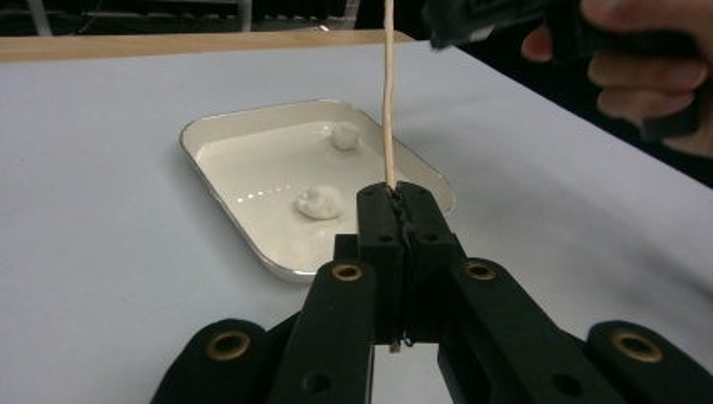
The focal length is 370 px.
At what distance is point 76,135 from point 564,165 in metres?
0.42

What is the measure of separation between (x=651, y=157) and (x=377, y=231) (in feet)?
1.67

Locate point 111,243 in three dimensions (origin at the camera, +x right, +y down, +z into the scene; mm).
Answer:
(-127, 21, 187)

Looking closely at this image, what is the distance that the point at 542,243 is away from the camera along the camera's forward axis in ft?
0.88

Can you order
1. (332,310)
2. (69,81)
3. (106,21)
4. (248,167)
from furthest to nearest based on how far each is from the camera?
1. (106,21)
2. (69,81)
3. (248,167)
4. (332,310)

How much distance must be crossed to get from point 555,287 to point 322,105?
0.738 ft

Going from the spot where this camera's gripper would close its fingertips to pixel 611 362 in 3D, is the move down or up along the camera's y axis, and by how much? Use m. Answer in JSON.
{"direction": "down", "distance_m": 0.016}

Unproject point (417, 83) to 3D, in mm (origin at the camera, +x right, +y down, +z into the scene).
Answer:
(73, -143, 438)

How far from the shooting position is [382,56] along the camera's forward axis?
1.566 ft

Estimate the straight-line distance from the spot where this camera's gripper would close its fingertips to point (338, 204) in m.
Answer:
0.12

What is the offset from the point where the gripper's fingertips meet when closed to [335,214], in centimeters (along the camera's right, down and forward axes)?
(-2.3, 0.0, 12.0)

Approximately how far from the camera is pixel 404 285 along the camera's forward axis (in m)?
0.08

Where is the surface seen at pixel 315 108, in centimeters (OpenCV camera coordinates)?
(-3.5, -8.0, 31.0)

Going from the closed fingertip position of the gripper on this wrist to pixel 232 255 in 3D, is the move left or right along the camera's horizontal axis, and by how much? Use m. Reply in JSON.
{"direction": "left", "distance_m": 0.077}

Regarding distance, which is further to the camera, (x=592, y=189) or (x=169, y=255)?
(x=592, y=189)

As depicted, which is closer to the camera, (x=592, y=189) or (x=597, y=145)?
(x=592, y=189)

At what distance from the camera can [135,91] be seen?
0.29 m

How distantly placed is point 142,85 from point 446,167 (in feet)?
0.87

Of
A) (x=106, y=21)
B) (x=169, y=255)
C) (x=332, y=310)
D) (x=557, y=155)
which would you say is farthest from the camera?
(x=106, y=21)

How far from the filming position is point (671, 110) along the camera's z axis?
18.8 centimetres

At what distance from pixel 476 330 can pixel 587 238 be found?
279 millimetres

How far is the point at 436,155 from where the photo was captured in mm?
325

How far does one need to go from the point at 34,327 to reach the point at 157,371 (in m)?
0.06

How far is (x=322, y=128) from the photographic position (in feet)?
1.02

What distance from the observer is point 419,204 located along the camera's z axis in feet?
0.31

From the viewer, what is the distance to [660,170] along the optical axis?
0.41 m
